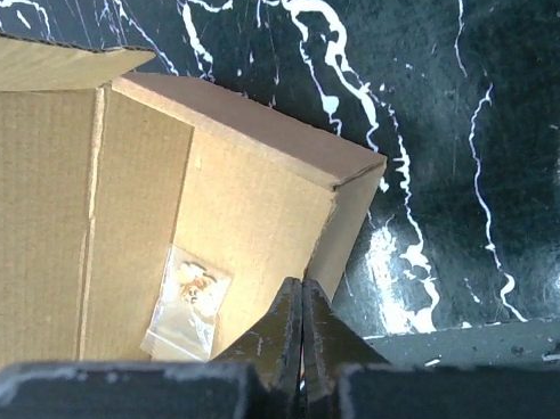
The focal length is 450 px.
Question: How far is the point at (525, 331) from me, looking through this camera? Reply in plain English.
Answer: It's roughly 0.179 m from the lens.

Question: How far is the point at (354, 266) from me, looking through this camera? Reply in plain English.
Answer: It's roughly 0.191 m from the lens.

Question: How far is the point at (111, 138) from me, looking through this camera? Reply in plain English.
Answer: It's roughly 0.167 m from the lens.

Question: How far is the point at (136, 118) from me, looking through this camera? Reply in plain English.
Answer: It's roughly 0.173 m from the lens.

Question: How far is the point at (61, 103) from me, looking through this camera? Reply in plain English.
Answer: It's roughly 0.144 m from the lens.

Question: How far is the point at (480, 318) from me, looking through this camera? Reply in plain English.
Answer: It's roughly 0.170 m from the lens.

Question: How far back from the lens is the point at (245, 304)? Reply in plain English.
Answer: I'd say 0.225 m.

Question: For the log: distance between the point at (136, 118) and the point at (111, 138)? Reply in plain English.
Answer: Approximately 0.013 m.

